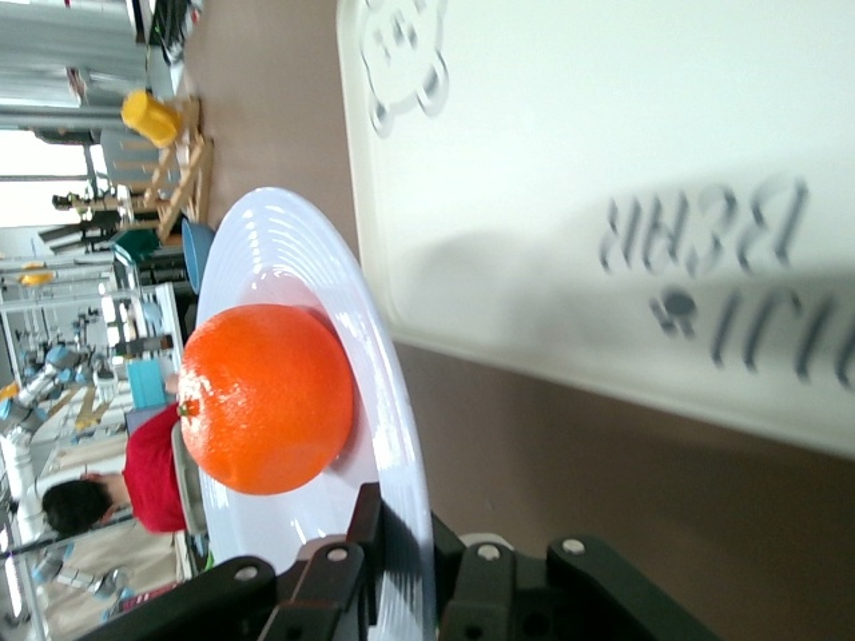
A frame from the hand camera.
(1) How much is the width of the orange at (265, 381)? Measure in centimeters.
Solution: About 6.3 cm.
